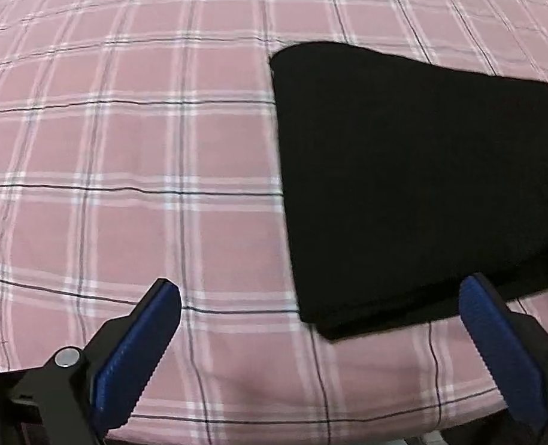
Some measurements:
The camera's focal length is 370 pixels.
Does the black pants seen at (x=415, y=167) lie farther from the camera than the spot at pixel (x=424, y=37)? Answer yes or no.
no

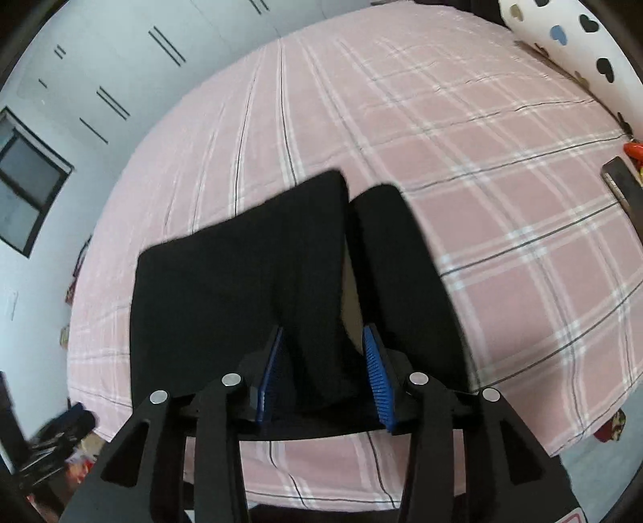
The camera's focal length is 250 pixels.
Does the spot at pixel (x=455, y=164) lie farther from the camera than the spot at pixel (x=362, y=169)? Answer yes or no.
no

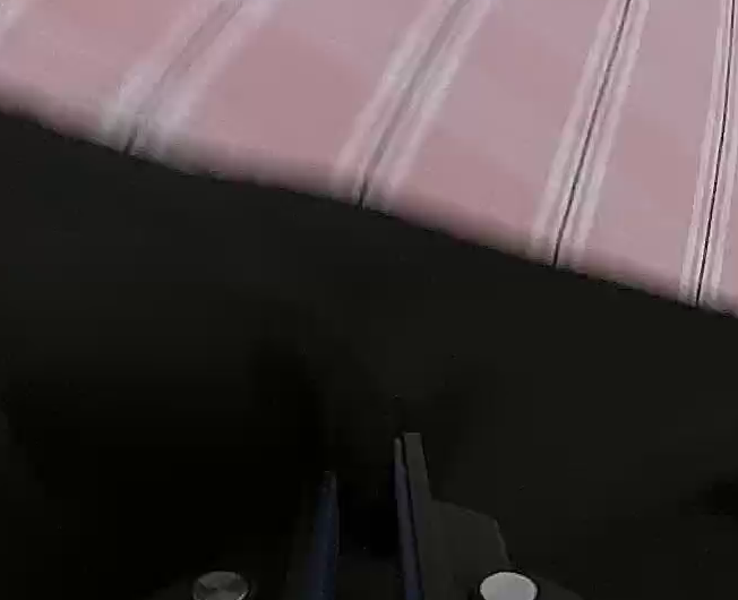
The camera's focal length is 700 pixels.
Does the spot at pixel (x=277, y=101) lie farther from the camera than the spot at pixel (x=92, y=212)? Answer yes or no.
yes

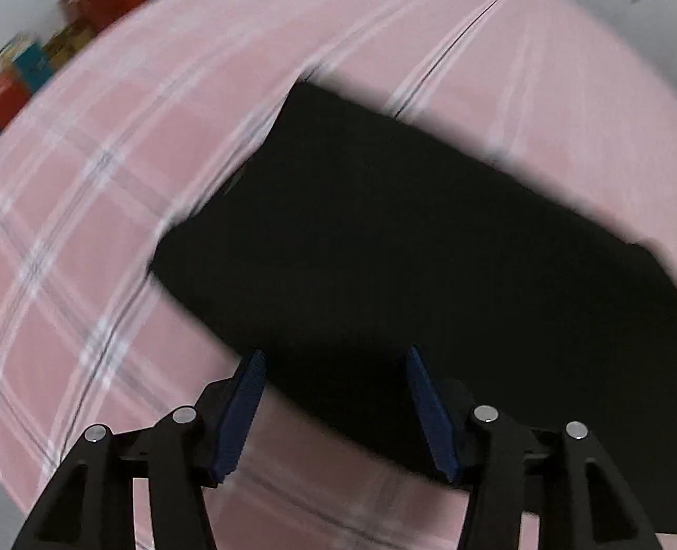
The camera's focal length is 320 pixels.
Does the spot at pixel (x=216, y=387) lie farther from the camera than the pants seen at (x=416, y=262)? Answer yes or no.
no

